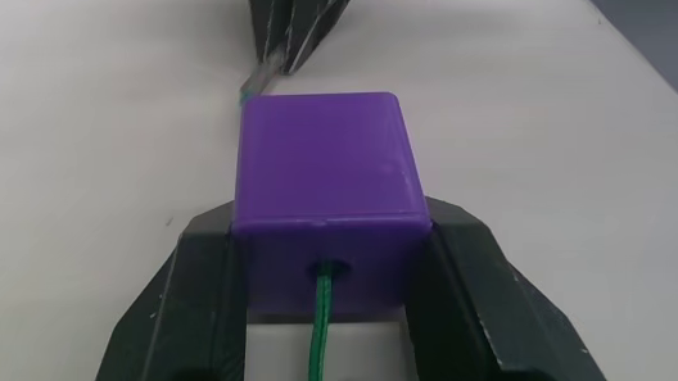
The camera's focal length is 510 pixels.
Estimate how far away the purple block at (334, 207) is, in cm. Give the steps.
True size ≈ 2.9 cm
Edges: (235, 210), (427, 205)
Apparent size = √((427 − 235)² + (210 − 205)²) = 192 px
Depth = focal length × true size / apparent size = 510 × 2.9 / 192 = 7.7 cm
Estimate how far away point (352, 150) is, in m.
0.084
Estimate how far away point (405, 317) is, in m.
0.094
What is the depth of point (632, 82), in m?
0.137
